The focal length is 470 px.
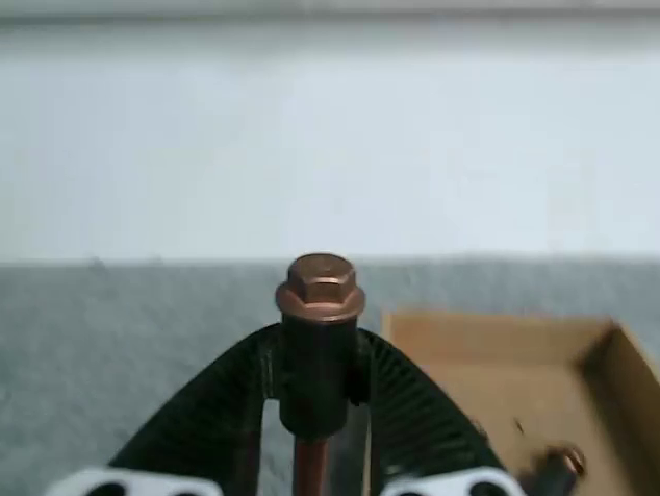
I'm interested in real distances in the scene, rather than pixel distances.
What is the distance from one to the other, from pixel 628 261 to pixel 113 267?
0.53 metres

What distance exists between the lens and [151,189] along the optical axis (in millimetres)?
456

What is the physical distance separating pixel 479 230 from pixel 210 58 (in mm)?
296

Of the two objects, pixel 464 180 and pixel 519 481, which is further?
pixel 464 180

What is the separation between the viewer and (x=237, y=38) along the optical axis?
40.0 cm

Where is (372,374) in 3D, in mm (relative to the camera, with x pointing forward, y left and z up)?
(104, -9, -28)

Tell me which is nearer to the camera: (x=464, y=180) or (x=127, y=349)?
(x=127, y=349)

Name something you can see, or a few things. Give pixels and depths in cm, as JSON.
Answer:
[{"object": "upright sleeved bolt", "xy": [318, 353], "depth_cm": 10.5}]

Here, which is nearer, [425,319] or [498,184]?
[425,319]

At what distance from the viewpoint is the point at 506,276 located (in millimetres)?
450

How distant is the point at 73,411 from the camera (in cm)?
30.6

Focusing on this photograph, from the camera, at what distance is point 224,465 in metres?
0.08

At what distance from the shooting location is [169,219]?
0.47 m

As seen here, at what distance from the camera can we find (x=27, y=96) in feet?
1.38

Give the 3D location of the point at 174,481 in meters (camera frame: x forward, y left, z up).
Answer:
(0.071, 0.023, -0.035)

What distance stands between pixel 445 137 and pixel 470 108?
3.2 cm

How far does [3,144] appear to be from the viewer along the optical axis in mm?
440

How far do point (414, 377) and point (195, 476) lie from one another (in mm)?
49
